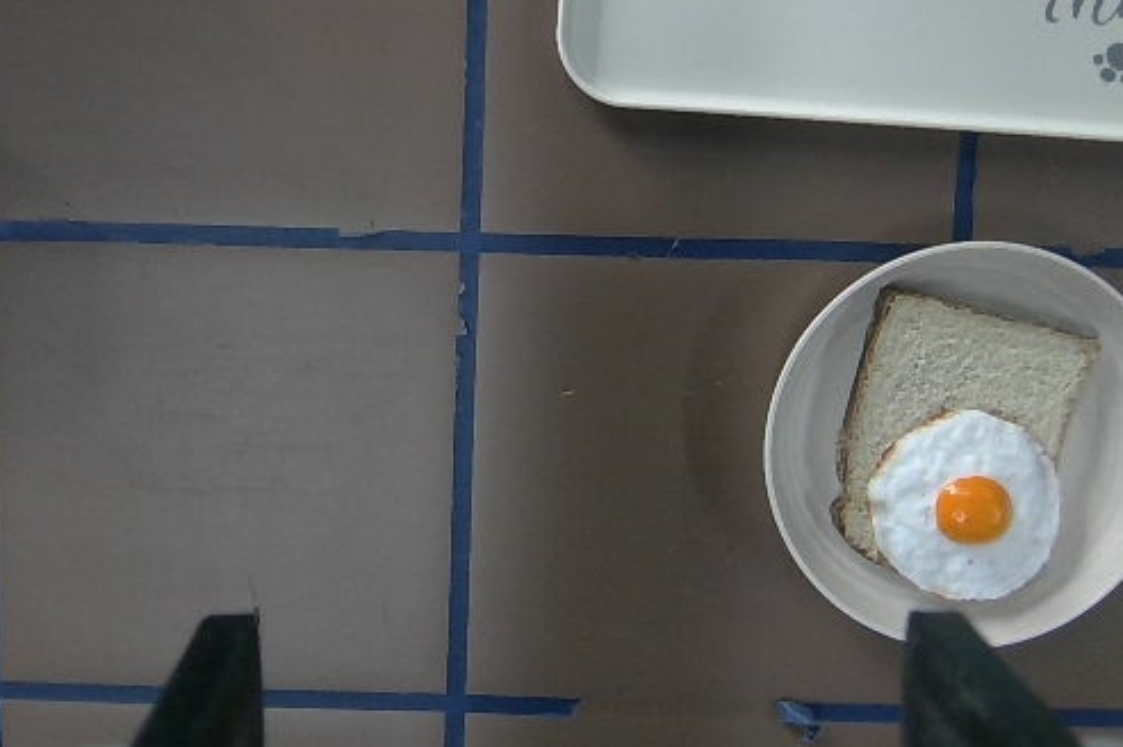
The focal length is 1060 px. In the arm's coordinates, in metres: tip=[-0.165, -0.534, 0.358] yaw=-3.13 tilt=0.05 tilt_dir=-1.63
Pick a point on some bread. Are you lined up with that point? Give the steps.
Bread: at (937, 358)
Going straight down, the gripper lands at: (520, 332)
Offset right in the image ~ 0.197 m
Offset up in the image ~ -0.013 m
Image right, in the arm's axes = (cos(yaw), sin(yaw)) = (cos(-3.13), sin(-3.13)) = (-1.000, -0.012)
Image up, in the arm's axes = (-sin(yaw), cos(yaw)) = (0.012, -1.000)
Move = offset right * image right + offset up * image up = 0.197 * (-1.000, -0.012) + (-0.013) * (0.012, -1.000) = (-0.197, 0.011) m
Goal = tip + move = (-0.165, -0.534) + (-0.197, 0.011) = (-0.362, -0.523) m
Length of the move = sqrt((-0.197)**2 + 0.011**2) = 0.197 m
Lined up (within 0.02 m)? 0.197 >= 0.02, so no
